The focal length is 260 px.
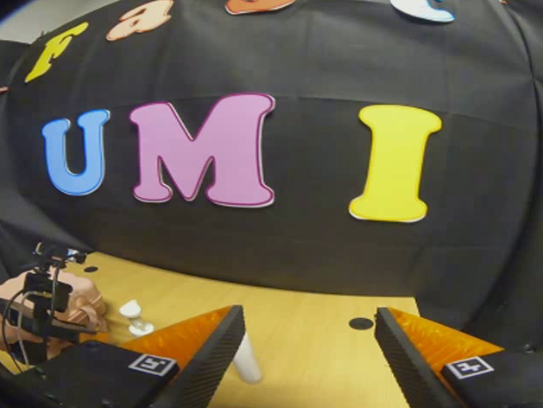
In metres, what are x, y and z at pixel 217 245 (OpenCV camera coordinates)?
(-0.136, 0.116, 0.639)

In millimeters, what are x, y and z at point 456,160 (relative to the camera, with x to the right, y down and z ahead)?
(374, -112, 432)

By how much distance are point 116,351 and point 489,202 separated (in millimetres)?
664

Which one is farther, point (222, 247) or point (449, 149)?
point (222, 247)

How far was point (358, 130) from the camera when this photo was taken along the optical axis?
1.544ft

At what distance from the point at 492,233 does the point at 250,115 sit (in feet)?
2.089

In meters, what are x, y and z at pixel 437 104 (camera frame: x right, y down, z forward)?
(0.320, -0.239, 0.406)

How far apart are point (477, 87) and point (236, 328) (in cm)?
63.8

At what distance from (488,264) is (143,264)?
1.084 metres

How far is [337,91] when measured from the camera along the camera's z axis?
45.5cm

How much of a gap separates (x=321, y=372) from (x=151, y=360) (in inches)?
17.27

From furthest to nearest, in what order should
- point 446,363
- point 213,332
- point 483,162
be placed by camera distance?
point 483,162 → point 213,332 → point 446,363

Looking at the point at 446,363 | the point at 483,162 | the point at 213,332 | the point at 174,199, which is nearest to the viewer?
the point at 446,363

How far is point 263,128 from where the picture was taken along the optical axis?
51.0cm

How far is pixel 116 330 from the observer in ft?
1.502

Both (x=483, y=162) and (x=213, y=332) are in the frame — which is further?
(x=483, y=162)

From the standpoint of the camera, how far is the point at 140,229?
689 mm

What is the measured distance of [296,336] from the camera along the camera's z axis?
0.496m

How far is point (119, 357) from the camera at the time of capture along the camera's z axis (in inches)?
2.63

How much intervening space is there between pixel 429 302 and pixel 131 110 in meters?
0.984

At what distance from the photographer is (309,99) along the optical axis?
473mm

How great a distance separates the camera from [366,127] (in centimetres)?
46.4

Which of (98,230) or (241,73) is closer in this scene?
(241,73)
